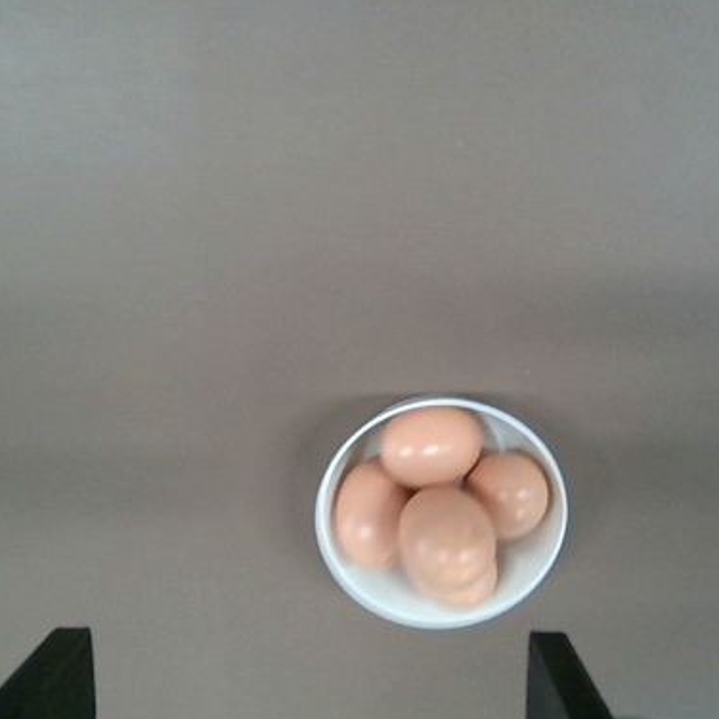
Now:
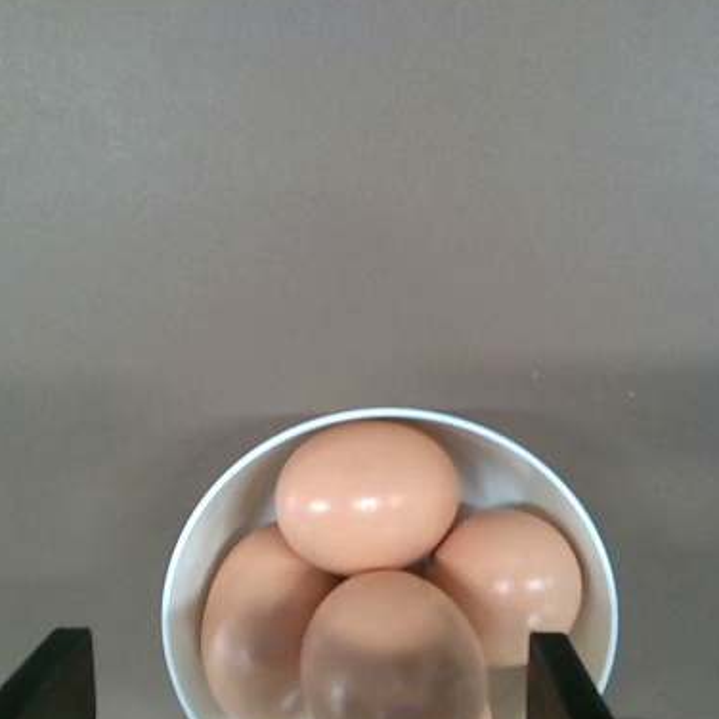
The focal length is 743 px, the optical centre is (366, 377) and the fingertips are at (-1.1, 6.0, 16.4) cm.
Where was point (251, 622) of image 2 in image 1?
[367, 512]
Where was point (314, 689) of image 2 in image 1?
[407, 544]
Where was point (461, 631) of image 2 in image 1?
[482, 518]
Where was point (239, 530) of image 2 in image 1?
[353, 462]
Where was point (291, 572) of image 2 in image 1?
[387, 486]
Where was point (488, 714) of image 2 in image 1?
[495, 562]
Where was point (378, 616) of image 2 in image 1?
[439, 509]
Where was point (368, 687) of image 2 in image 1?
[434, 544]
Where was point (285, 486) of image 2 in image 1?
[386, 441]
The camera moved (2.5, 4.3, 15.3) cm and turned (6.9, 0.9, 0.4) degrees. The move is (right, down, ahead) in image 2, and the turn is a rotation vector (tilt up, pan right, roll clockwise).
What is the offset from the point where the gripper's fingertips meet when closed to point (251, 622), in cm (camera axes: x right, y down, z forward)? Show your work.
Match in image 1: (367, 512)
Lens distortion: small
Corrected for the turn = (367, 512) rotated by (-6.9, -0.9, -0.4) degrees = (356, 607)
Parallax in x = 356 - 251 = 105 px
Pixels from centre = 356 - 366 = -10 px
Depth = (focal length * move right - pixels from centre * move ahead) / parallax = (743 * 2.5 - (-10) * 15.3) / 105 = (1857.5 - (-153)) / 105 = 2010.5 / 105 = 19.1 cm
Right of the camera = (x - centre x) * depth / focal length = (251 - 366) * 19.1 / 743 = -3.0 cm
Down from the camera = (y - centre y) * depth / focal length = (622 - 377) * 19.1 / 743 = 6.3 cm
From the fingertips = (right, down, depth) - fingertips = (-3.0, 6.3, 19.1) - (-1.1, 6.0, 16.4) = (-1.9, 0.3, 2.7) cm
Would closing now pinch that exact spot? no
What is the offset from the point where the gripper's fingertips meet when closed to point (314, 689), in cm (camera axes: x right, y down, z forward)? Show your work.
Match in image 1: (407, 544)
Lens distortion: small
Corrected for the turn = (407, 544) rotated by (-6.9, -0.9, -0.4) degrees = (398, 641)
Parallax in x = 398 - 314 = 84 px
Pixels from centre = 398 - 366 = 32 px
Depth = (focal length * move right - pixels from centre * move ahead) / parallax = (743 * 2.5 - 32 * 15.3) / 84 = (1857.5 - 489.6) / 84 = 1367.9 / 84 = 16.3 cm
Right of the camera = (x - centre x) * depth / focal length = (314 - 366) * 16.3 / 743 = -1.1 cm
Down from the camera = (y - centre y) * depth / focal length = (689 - 377) * 16.3 / 743 = 6.8 cm
From the fingertips = (right, down, depth) - fingertips = (-1.1, 6.8, 16.3) - (-1.1, 6.0, 16.4) = (0.0, 0.8, -0.1) cm
Would closing now pinch that exact spot? yes
